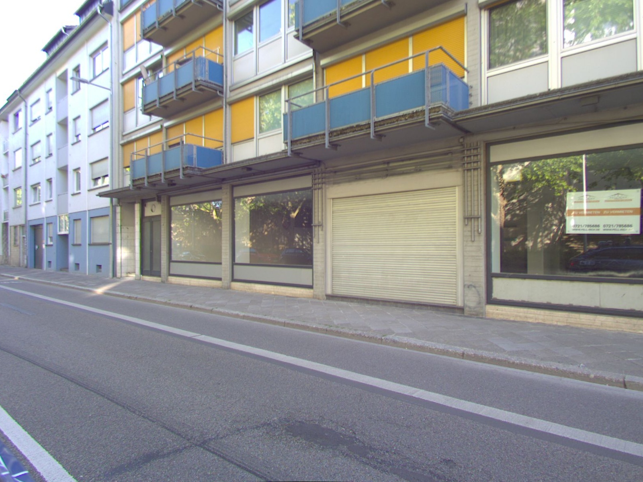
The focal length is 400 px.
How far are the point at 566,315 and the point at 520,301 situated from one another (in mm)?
752

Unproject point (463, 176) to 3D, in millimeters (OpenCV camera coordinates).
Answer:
(2867, -1259, 8219)

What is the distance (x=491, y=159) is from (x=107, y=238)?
18.0 m

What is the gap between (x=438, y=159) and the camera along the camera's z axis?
27.8 feet

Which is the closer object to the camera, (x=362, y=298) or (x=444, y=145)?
(x=444, y=145)

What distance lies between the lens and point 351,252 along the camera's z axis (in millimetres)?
10011

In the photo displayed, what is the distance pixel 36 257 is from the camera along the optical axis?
27693mm

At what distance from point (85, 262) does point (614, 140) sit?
2233cm

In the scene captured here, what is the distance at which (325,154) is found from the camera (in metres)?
9.65

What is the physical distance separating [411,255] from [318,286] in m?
2.68

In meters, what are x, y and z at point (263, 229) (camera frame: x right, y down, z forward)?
(-2.84, -0.55, 19.46)

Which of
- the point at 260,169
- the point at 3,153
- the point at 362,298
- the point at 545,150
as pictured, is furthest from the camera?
the point at 3,153

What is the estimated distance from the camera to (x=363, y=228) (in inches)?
387

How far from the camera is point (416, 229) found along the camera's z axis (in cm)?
891

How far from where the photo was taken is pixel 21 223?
29.0 metres

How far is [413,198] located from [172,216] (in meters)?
10.4

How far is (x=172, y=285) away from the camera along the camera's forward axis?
15.0 meters

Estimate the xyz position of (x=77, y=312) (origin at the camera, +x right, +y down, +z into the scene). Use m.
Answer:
(-5.98, 1.70, 9.61)

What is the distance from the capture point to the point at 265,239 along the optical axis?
19.6 meters

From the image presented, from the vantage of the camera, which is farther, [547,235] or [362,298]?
[547,235]

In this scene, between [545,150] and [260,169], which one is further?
[260,169]

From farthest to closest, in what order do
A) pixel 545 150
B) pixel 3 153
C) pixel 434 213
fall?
pixel 3 153 → pixel 434 213 → pixel 545 150

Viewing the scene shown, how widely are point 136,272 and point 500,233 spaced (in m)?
14.6
